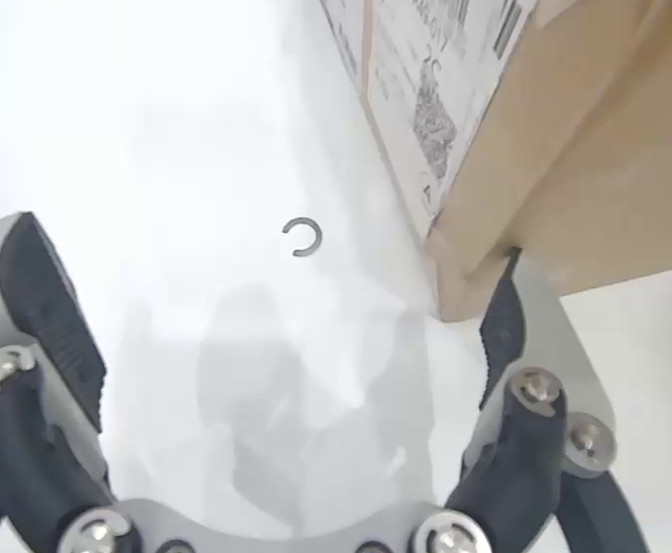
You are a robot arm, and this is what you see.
**Give me the range from the camera to the small C-shaped clip seen at (302,238).**
21.0 cm

**camera to the point at (274,430) longer than camera to the point at (586,164)?**
yes

**Which is closer to the camera if you compare the point at (585,79) and the point at (156,194)?**
the point at (585,79)

**Any idea how far the point at (156,194) is from the point at (455,174)?**
14.6 cm

**Compared with the point at (342,7), is the point at (455,174) closer to the camera?**
yes

